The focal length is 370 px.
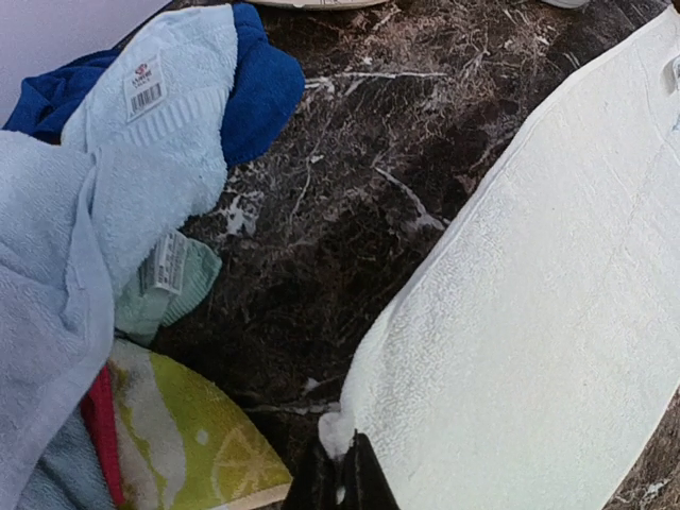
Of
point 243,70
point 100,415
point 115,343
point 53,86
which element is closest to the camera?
point 100,415

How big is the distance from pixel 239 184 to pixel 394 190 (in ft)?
0.332

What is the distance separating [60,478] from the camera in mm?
122

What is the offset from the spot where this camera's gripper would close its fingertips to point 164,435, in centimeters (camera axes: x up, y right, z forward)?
(-3.7, -8.8, 6.5)

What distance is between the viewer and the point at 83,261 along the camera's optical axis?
0.126m

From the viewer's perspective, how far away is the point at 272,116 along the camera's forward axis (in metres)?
0.225

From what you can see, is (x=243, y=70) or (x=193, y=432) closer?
(x=193, y=432)

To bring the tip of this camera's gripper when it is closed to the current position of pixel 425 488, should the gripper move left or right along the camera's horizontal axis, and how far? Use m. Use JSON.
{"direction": "right", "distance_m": 0.043}

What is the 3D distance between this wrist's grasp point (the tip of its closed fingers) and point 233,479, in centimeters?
8.0

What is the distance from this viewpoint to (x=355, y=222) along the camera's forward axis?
0.223 meters

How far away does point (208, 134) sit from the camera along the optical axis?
19.7cm

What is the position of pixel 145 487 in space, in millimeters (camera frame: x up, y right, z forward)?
(-123, -99, 150)

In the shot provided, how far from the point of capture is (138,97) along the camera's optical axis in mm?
194

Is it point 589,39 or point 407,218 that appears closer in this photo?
point 407,218

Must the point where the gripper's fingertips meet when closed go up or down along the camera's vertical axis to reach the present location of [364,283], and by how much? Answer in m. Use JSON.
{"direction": "up", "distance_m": 0.038}

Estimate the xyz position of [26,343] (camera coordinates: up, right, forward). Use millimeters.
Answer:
(-35, -123, 109)

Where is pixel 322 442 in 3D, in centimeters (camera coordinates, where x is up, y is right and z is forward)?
(-4.7, -0.2, 8.5)

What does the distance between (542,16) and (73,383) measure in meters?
0.475

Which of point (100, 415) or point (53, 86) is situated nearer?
point (100, 415)

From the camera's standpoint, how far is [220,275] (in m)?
0.217

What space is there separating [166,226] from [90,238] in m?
0.035

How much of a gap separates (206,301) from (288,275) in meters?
0.053

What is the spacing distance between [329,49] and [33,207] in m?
0.240

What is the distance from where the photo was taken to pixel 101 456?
0.461 ft

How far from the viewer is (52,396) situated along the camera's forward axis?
0.120m

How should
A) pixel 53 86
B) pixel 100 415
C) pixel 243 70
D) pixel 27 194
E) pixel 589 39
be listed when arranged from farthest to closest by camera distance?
1. pixel 589 39
2. pixel 53 86
3. pixel 243 70
4. pixel 100 415
5. pixel 27 194

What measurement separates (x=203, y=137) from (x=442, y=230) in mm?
155
